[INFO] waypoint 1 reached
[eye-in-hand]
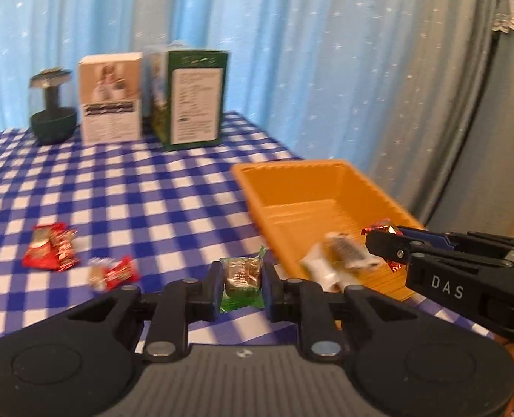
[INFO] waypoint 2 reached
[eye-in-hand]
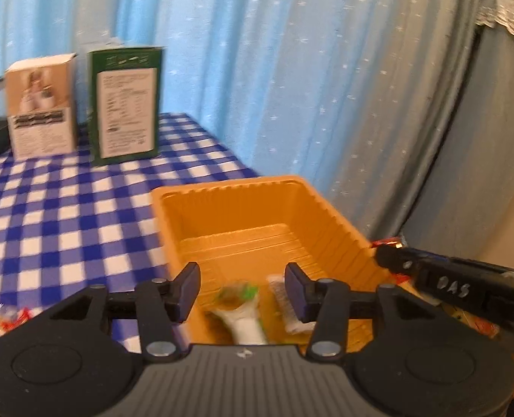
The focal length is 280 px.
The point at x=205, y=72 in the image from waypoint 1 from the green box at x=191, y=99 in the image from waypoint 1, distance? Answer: 5.8 cm
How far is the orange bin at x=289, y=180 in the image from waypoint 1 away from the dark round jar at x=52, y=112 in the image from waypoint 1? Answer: 53.8 cm
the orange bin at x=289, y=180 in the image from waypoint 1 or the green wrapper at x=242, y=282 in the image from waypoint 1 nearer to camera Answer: the green wrapper
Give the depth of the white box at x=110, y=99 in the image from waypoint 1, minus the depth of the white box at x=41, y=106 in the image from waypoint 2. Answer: 11.4 cm
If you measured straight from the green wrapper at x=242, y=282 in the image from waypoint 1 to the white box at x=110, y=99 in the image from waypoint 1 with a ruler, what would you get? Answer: 52.2 cm
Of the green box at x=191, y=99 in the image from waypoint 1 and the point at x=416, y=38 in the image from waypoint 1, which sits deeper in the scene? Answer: the point at x=416, y=38 in the image from waypoint 1
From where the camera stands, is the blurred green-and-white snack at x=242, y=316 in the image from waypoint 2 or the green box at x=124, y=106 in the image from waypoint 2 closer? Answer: the blurred green-and-white snack
